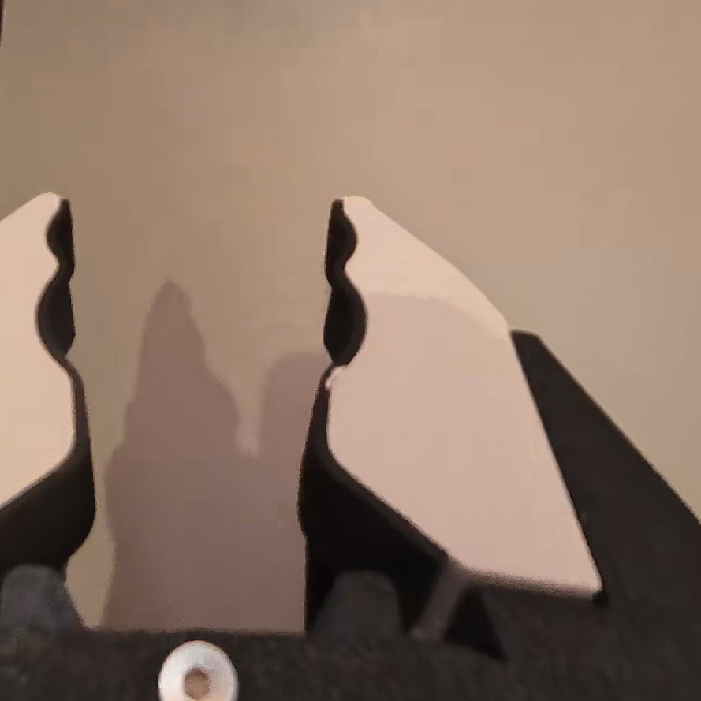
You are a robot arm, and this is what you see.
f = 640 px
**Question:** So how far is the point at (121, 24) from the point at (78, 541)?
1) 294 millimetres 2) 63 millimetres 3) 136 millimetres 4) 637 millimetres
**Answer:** 1) 294 millimetres

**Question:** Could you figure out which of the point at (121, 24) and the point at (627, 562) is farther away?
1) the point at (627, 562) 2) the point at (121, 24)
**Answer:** 2) the point at (121, 24)

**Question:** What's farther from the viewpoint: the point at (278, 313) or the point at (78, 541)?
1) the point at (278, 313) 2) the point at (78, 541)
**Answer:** 1) the point at (278, 313)

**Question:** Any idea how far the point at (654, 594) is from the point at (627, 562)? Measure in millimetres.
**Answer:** 3 millimetres

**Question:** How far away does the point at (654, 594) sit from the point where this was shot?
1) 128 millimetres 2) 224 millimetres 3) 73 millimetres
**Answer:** 3) 73 millimetres

